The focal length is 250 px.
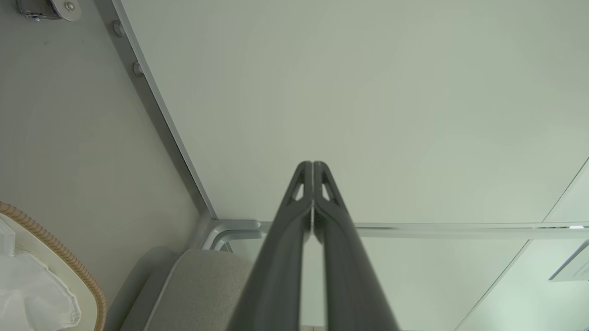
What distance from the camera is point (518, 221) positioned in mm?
728

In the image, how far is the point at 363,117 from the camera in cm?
58.0

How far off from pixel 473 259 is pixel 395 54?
0.829m

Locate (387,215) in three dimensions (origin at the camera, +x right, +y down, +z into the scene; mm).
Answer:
(302, 160, 783)

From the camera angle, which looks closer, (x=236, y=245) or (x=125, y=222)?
(x=125, y=222)

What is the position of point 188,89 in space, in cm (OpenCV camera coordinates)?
(-25.3, -18.4, 59.1)

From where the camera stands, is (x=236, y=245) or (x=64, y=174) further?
(x=236, y=245)

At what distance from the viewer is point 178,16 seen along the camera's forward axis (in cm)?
49.0

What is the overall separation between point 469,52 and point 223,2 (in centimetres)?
49.4

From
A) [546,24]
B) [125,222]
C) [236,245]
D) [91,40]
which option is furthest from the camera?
[236,245]

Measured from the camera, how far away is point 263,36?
19.53 inches

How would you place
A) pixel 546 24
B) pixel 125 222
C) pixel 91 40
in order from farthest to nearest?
pixel 125 222, pixel 91 40, pixel 546 24

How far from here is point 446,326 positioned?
114.9 cm

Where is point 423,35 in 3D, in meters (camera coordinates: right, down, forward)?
(0.250, -0.253, 0.449)

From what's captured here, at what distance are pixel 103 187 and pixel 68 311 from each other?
0.835ft

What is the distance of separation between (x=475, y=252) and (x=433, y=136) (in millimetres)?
559

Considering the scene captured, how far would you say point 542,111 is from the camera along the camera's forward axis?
1.650 feet

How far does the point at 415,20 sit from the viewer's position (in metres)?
0.436

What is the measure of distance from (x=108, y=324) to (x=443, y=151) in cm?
88.8

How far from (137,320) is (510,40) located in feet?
3.226

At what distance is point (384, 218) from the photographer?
0.795m

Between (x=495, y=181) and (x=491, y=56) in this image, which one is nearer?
(x=491, y=56)

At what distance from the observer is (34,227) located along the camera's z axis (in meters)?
0.293
